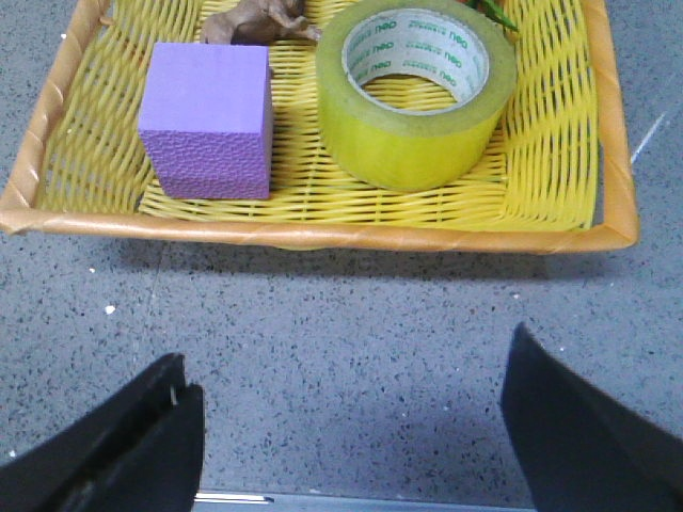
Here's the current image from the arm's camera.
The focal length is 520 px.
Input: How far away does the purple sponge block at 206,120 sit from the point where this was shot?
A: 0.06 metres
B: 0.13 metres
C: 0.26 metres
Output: C
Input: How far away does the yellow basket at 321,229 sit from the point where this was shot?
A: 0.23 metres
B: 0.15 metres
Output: A
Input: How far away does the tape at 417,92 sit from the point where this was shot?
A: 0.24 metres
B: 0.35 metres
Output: B
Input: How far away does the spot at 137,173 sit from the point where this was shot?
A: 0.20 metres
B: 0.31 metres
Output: B
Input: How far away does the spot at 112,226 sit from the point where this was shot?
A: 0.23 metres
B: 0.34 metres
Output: A
